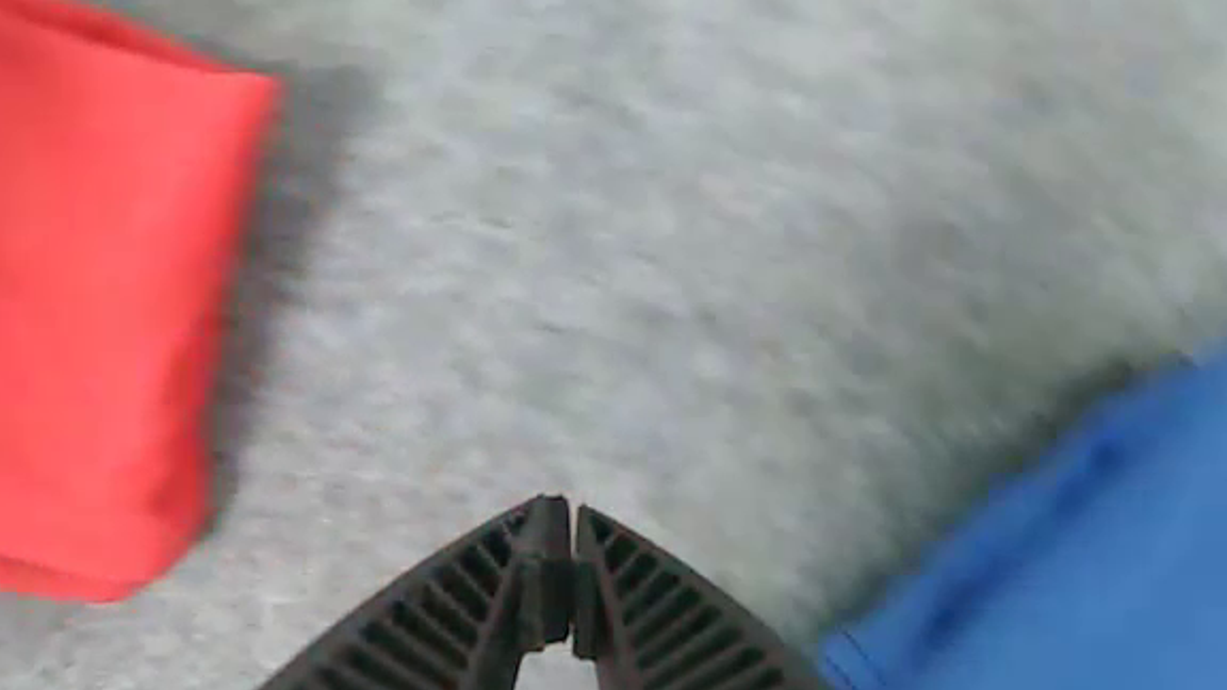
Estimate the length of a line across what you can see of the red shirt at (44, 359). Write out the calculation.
True span ~ 15.0 cm
Endpoints: (4, 586), (106, 16)
Apparent span = sqrt((106 - 4)**2 + (586 - 16)**2) = 579 px
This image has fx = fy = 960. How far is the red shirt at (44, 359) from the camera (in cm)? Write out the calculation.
Distance = focal length * true span / apparent span = 960 * 15.0 / 579 = 24.9 cm
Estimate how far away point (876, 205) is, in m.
0.290
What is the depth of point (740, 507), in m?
0.290
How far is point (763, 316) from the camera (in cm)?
28.8
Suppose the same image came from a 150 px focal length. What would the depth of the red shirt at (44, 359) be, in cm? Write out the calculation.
Distance = focal length * true span / apparent span = 150 * 15.0 / 579 = 3.9 cm
